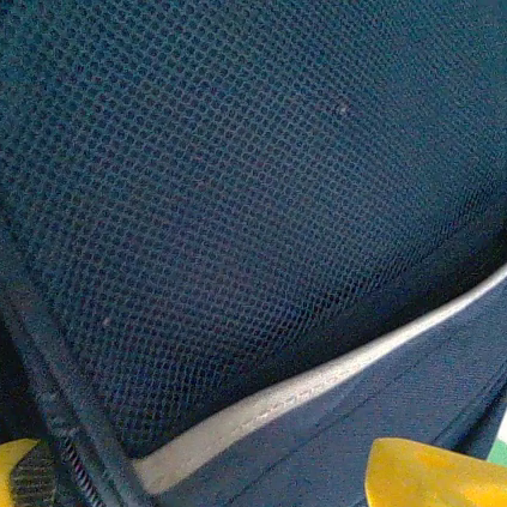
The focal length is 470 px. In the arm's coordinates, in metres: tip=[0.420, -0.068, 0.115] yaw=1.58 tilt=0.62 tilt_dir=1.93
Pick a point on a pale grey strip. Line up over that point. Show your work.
Pale grey strip: pixel (169, 464)
Going straight down, the gripper lands at: (158, 414)
Gap right in the picture ≈ 0.000 m
Gap up in the picture ≈ -0.011 m
Picture right, in the arm's axes = (cos(yaw), sin(yaw)) = (cos(1.58), sin(1.58)) = (-0.009, 1.000)
Picture up, in the arm's axes = (-sin(yaw), cos(yaw)) = (-1.000, -0.009)
Move = gap right × picture right + gap up × picture up = 0.000 × (-0.009, 1.000) + (-0.011) × (-1.000, -0.009) = (0.011, 0.000) m
Target = tip + move = (0.420, -0.068) + (0.011, 0.000) = (0.431, -0.068) m
Distance to move = √(0.011² + 0.000²) = 0.011 m
Lined up to begin with (within 0.02 m)? 0.011 < 0.02, so yes
